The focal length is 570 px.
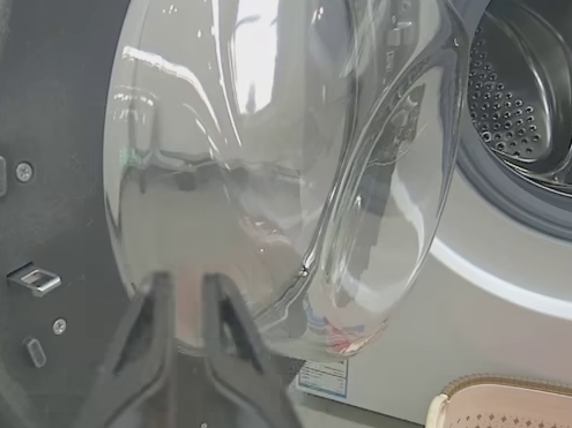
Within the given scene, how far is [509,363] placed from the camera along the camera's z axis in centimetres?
60.8

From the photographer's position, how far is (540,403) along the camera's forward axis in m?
0.598

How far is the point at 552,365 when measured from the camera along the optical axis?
0.592 meters

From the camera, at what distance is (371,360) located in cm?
67.0

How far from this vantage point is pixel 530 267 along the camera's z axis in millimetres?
576

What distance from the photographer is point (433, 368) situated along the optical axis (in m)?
0.643

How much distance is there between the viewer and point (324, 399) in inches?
29.15

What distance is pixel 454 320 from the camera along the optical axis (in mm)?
608

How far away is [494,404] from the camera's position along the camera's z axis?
1.989 feet
